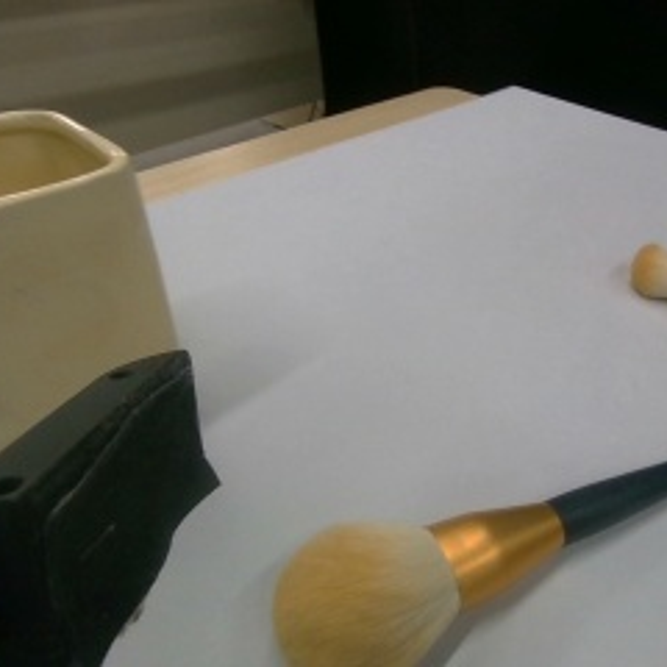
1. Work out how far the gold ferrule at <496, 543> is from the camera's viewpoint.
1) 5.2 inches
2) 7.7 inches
2
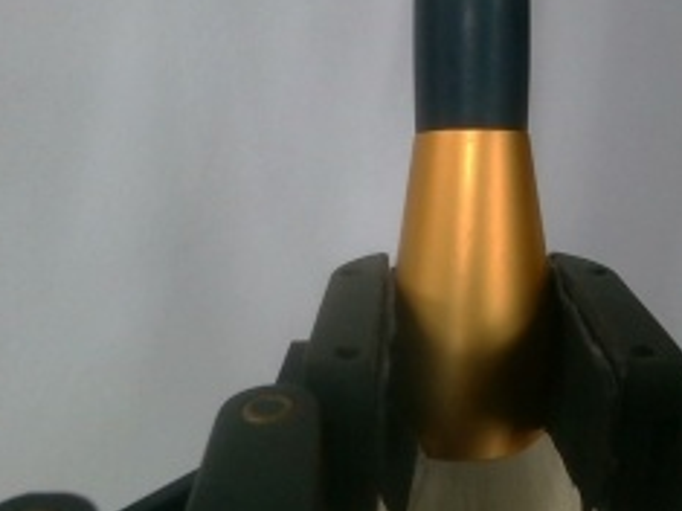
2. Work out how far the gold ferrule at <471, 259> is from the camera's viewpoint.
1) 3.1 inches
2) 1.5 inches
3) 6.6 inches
1
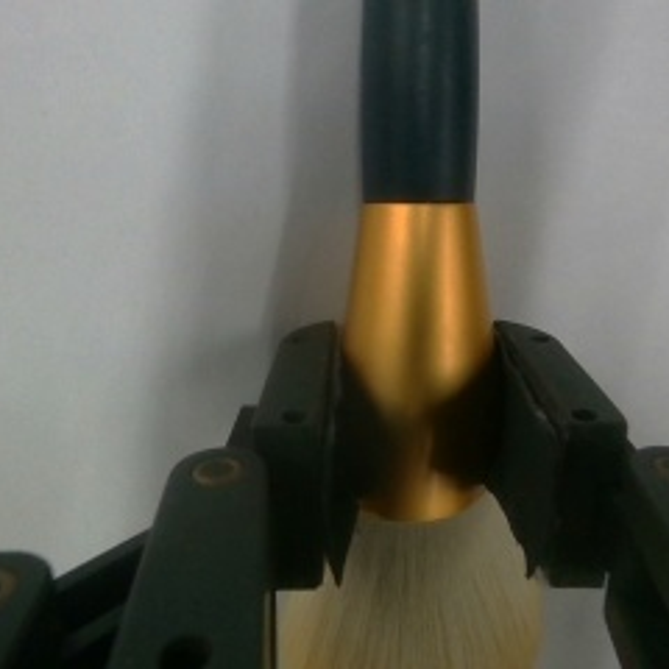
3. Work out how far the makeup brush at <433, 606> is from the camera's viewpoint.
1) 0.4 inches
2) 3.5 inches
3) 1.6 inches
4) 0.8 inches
2
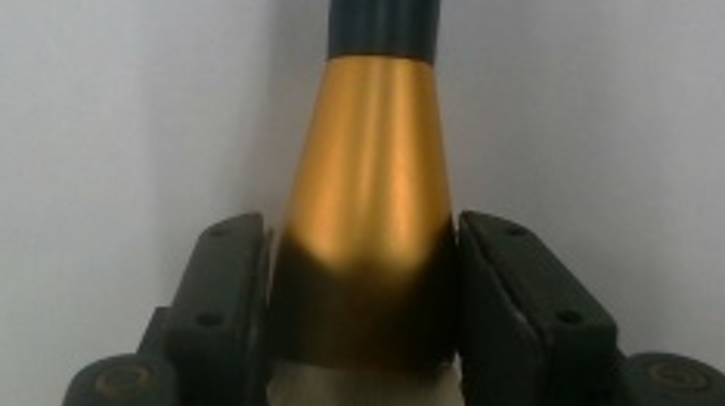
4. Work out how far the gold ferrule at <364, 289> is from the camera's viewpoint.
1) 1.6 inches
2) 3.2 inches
2
